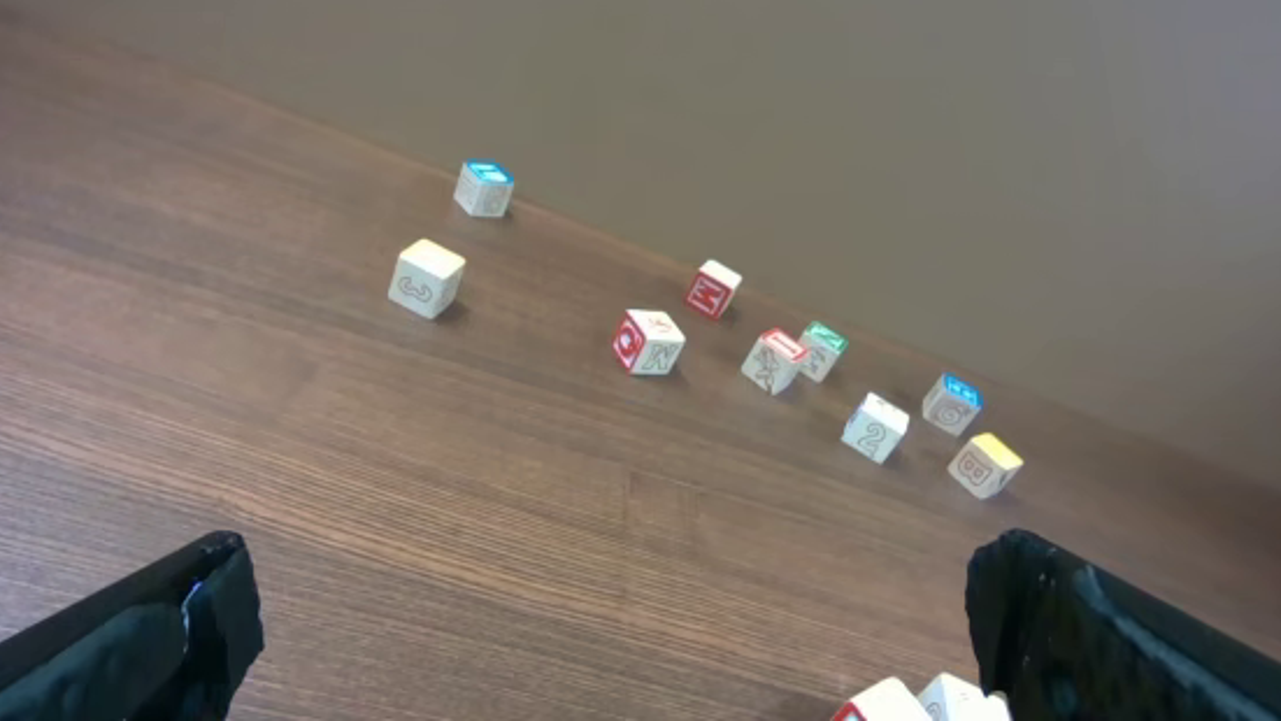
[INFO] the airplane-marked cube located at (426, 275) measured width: 3 cm.
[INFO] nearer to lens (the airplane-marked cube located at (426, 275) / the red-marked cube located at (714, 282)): The airplane-marked cube.
